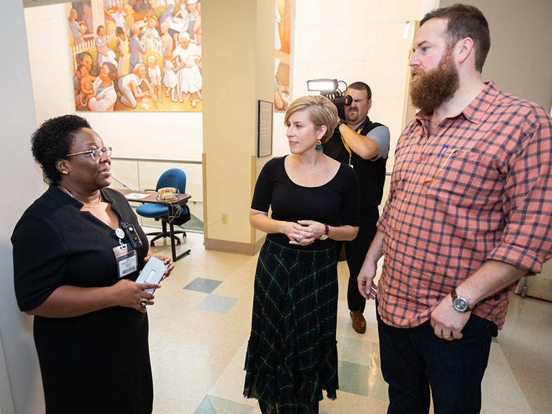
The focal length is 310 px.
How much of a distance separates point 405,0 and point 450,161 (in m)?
5.16

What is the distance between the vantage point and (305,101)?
5.07 feet

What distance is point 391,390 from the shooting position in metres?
1.39

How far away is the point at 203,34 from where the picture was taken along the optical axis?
4.05 m

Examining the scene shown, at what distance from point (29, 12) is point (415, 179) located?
10.1 meters

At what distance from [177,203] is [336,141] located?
254 cm

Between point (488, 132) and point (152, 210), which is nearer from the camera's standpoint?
point (488, 132)

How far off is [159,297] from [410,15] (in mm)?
5441

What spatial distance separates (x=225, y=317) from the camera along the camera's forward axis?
2881mm

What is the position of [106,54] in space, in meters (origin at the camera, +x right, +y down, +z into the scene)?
(-3.88, -3.50, 7.14)

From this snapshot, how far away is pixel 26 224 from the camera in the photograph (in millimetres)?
1018

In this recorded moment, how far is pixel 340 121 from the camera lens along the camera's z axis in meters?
2.25

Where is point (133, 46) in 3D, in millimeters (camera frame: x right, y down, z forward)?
(-3154, -3551, 6902)

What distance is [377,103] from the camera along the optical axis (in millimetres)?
5266

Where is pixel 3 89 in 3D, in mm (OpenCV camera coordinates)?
(-991, -427, 1133)

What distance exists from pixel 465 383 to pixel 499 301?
12.5 inches

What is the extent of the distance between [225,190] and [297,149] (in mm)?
2923

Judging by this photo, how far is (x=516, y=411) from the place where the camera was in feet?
6.41

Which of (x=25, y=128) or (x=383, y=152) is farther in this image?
(x=383, y=152)

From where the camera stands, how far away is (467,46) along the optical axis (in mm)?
1037

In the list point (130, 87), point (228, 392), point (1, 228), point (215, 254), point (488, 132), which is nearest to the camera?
point (488, 132)

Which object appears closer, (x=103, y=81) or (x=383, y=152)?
(x=383, y=152)

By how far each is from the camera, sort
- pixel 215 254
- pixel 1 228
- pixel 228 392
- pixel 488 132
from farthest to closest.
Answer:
pixel 215 254
pixel 228 392
pixel 1 228
pixel 488 132
